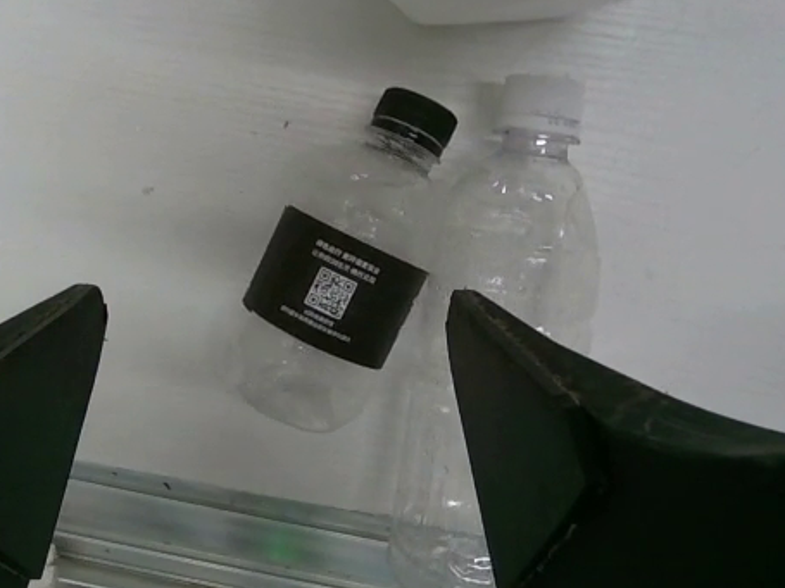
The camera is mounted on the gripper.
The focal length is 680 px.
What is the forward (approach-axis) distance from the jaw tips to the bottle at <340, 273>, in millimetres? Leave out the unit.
60
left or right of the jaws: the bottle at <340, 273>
right
